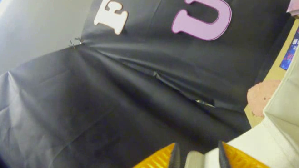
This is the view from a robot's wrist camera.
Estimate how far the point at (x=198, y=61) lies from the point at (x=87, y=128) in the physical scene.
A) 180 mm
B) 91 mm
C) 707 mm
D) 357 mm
C)
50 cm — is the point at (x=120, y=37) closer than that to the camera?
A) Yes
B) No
B)
